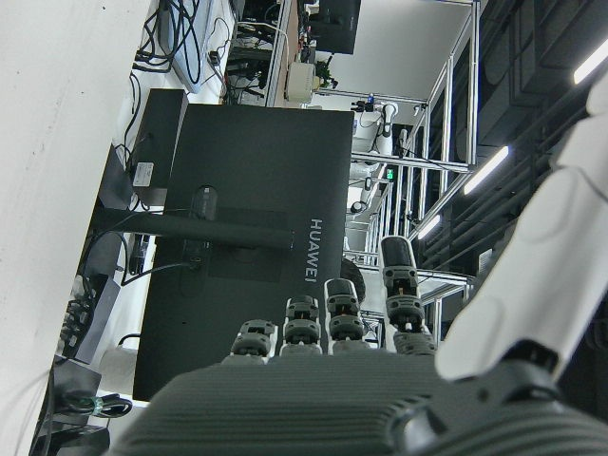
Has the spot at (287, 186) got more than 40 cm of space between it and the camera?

yes

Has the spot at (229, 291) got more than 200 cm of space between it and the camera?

no

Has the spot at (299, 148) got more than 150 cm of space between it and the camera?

no

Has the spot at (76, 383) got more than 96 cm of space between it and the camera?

no

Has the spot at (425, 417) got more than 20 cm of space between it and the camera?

no

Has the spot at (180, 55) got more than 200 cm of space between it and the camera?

no

